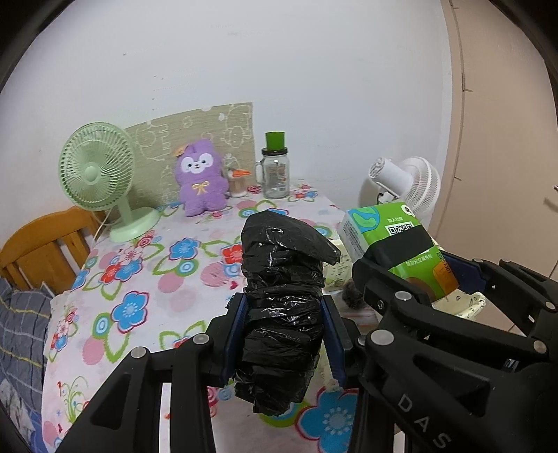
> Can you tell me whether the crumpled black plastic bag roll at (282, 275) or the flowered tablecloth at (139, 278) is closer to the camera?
The crumpled black plastic bag roll.
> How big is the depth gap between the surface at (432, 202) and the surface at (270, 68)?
10.1 centimetres.
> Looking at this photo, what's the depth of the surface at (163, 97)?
45.8 centimetres.
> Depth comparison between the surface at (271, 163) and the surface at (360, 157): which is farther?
The surface at (360, 157).
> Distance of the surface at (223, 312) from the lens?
30.3 centimetres.
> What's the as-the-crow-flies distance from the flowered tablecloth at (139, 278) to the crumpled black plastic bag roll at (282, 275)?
38.6 centimetres.
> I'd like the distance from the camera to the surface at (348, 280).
27.0 centimetres.
